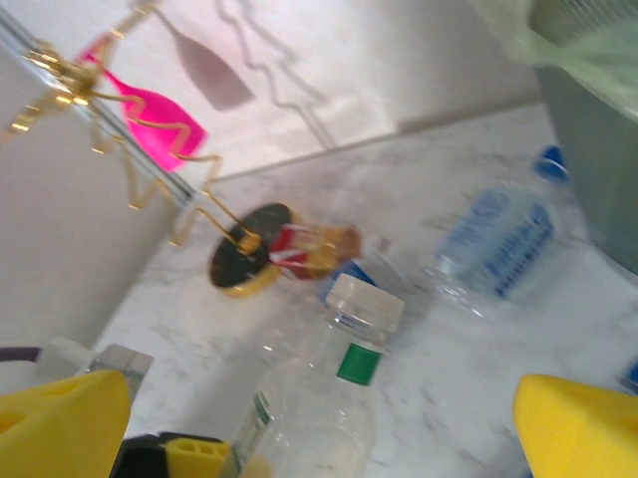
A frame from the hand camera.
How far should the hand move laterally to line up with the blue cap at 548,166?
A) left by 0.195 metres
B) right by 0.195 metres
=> B
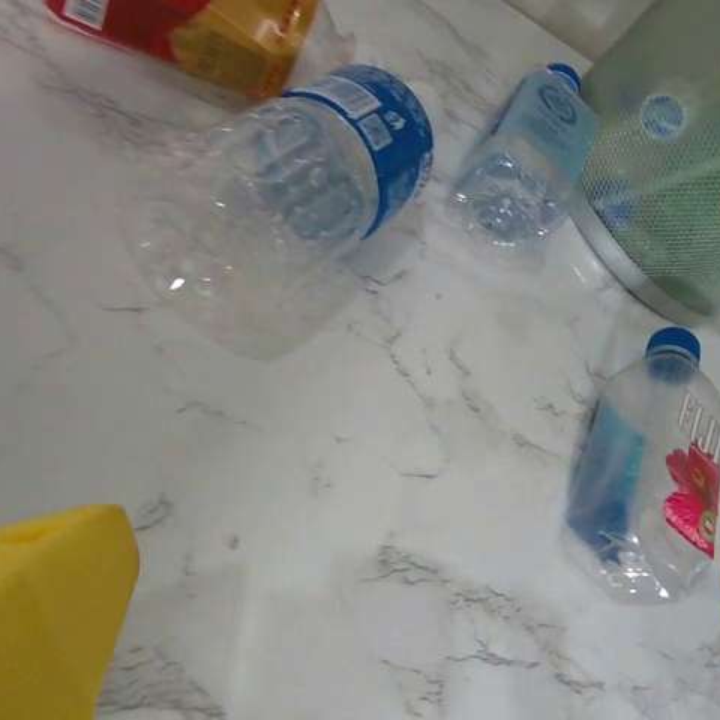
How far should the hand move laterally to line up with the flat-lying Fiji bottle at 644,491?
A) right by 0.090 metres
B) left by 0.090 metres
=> A
